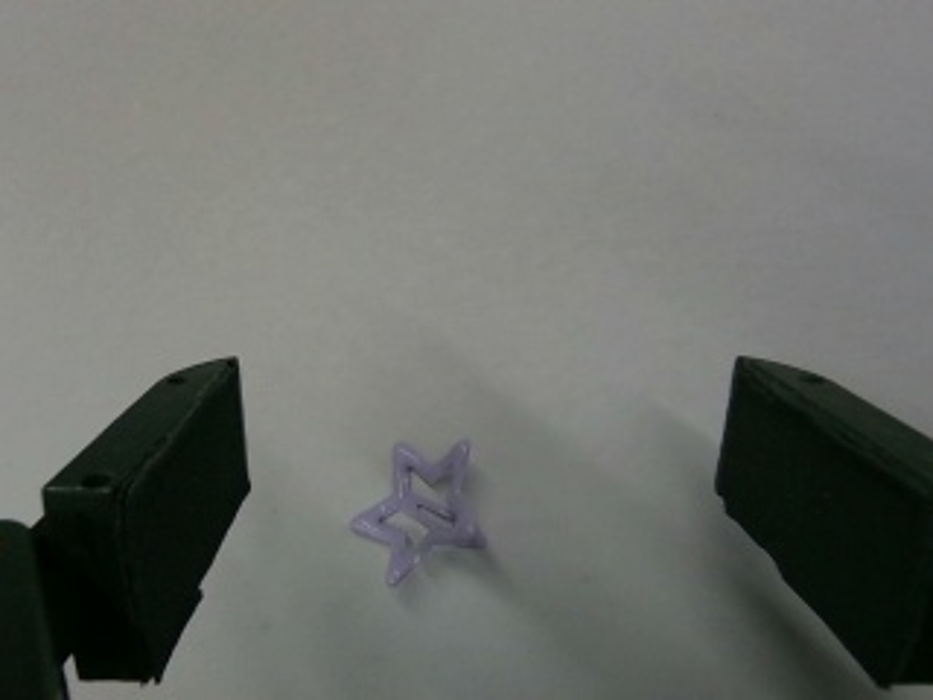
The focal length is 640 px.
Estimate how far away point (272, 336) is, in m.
0.15
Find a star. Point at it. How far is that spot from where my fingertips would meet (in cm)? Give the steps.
Where the fingertips would meet: at (474, 386), depth ≈ 11.2 cm
Star: at (421, 511), depth ≈ 12.3 cm
Ahead = object depth − fingertip depth = 12.3 − 11.2 = 1.1 cm
Right of the fingertips ≈ -0.9 cm
Down from the fingertips ≈ 2.5 cm
Straight-line distance = √(ahead² + right² + down²) = √(1.1² + (-0.9)² + 2.5²) = 2.9 cm
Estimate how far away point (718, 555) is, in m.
0.11
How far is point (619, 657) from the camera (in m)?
0.10
